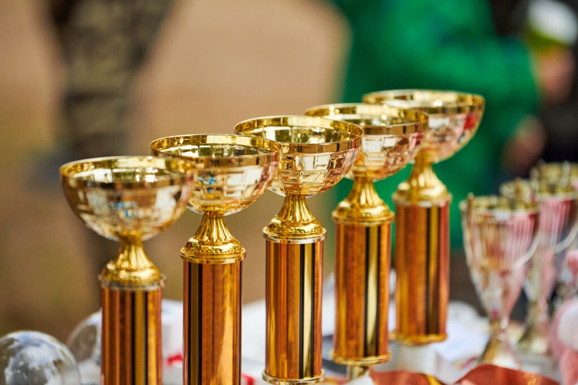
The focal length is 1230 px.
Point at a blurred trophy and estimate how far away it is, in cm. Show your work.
Pixel: (367, 230)
Opposite edges: (351, 378), (379, 105)
Apparent size = sqrt((379 - 351)^2 + (378 - 105)^2) = 274 px
Physical size ≈ 26.1 cm
Distance = focal length * physical size / apparent size = 1230 * 26.1 / 274 = 117.2 cm
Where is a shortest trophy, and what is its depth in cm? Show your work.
Pixel: (499, 262)
Opposite edges: (498, 196), (501, 366)
Apparent size = sqrt((501 - 498)^2 + (366 - 196)^2) = 170 px
Physical size ≈ 18.3 cm
Distance = focal length * physical size / apparent size = 1230 * 18.3 / 170 = 132.4 cm
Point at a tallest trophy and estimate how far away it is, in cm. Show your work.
Pixel: (428, 212)
Opposite edges: (414, 344), (438, 91)
Apparent size = sqrt((438 - 414)^2 + (344 - 91)^2) = 254 px
Physical size ≈ 26.4 cm
Distance = focal length * physical size / apparent size = 1230 * 26.4 / 254 = 127.8 cm
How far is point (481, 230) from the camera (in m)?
1.309
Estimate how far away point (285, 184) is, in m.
1.056
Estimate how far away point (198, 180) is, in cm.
98.0
